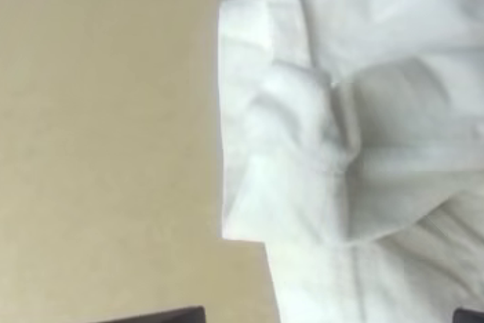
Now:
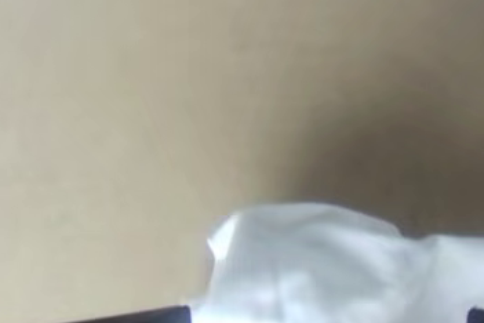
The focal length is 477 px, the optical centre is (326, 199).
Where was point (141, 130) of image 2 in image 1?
out of view
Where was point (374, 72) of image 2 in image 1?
out of view
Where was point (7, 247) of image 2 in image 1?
[101, 8]
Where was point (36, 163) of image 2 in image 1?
out of view
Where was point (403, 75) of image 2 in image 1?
out of view
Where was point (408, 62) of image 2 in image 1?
out of view
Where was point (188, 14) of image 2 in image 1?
out of view
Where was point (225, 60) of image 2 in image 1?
out of view
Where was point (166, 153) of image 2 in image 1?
out of view
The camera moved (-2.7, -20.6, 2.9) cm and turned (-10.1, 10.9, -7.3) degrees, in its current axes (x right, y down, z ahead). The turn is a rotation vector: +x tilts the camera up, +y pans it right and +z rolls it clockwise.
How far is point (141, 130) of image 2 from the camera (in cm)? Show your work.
In image 1: out of view, so can't triangulate
Estimated depth ~ 20.1 cm
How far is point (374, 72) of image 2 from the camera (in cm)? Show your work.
In image 1: out of view, so can't triangulate
Estimated depth ~ 22.7 cm
